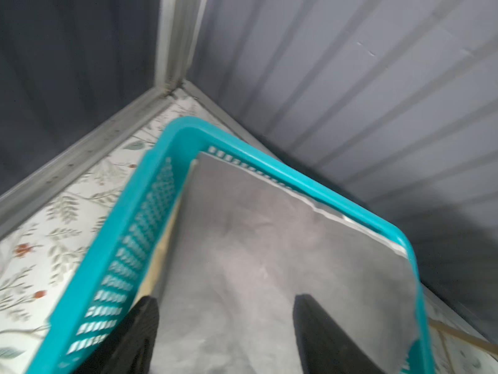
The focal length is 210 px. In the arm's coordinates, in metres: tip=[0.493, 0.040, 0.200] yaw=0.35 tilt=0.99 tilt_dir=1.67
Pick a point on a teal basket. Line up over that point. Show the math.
Teal basket: at (100, 294)
Spot straight below the gripper: (167, 302)
Offset right in the image ≈ -0.063 m
Offset up in the image ≈ 0.006 m
Image right, in the arm's axes = (cos(yaw), sin(yaw)) = (cos(0.35), sin(0.35)) = (0.939, 0.343)
Image up, in the arm's axes = (-sin(yaw), cos(yaw)) = (-0.343, 0.939)
Move = offset right · image right + offset up · image up = -0.063 · (0.939, 0.343) + 0.006 · (-0.343, 0.939) = (-0.061, -0.016) m
Goal = tip + move = (0.493, 0.040) + (-0.061, -0.016) = (0.432, 0.024) m
Length of the move = √((-0.061)² + (-0.016)²) = 0.063 m
Lined up already (within 0.02 m)? 0.063 ≥ 0.02, so no
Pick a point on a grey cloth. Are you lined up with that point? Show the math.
Grey cloth: at (257, 250)
Spot straight below the gripper: (167, 302)
Offset right in the image ≈ 0.066 m
Offset up in the image ≈ 0.042 m
Image right, in the arm's axes = (cos(yaw), sin(yaw)) = (cos(0.35), sin(0.35)) = (0.939, 0.343)
Image up, in the arm's axes = (-sin(yaw), cos(yaw)) = (-0.343, 0.939)
Move = offset right · image right + offset up · image up = 0.066 · (0.939, 0.343) + 0.042 · (-0.343, 0.939) = (0.048, 0.062) m
Goal = tip + move = (0.493, 0.040) + (0.048, 0.062) = (0.541, 0.102) m
Length of the move = √(0.048² + 0.062²) = 0.078 m
Lined up (within 0.02 m)? 0.078 ≥ 0.02, so no
